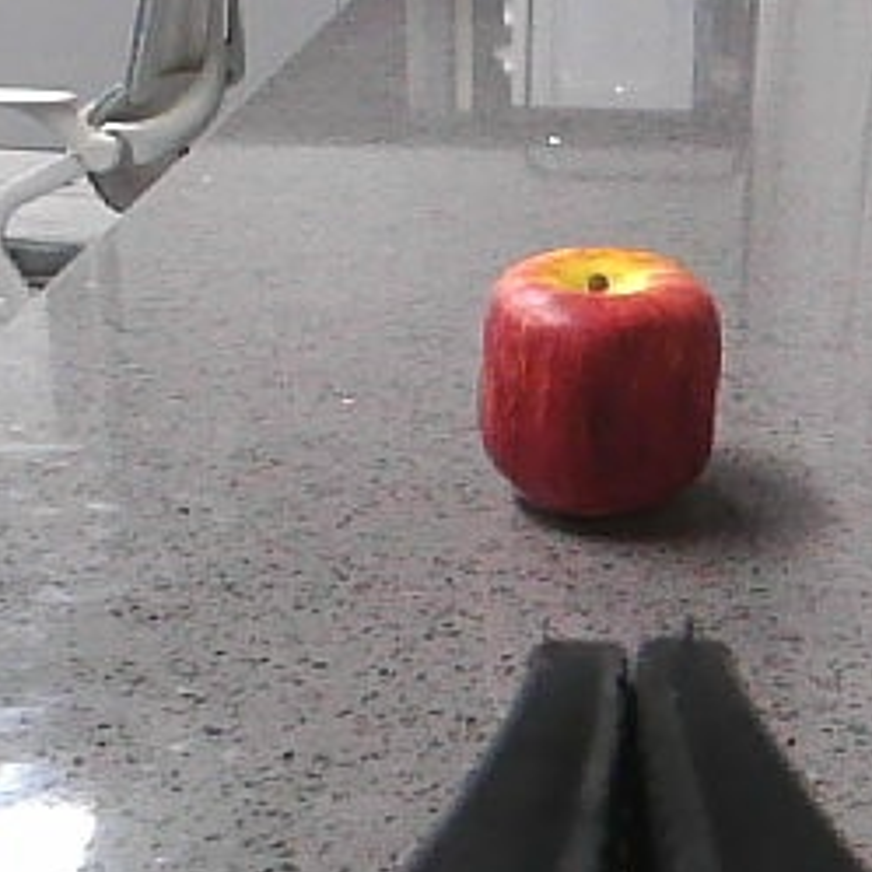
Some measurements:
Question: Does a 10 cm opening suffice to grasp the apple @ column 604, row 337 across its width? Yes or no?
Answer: Yes

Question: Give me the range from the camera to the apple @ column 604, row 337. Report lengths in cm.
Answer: 44.5 cm

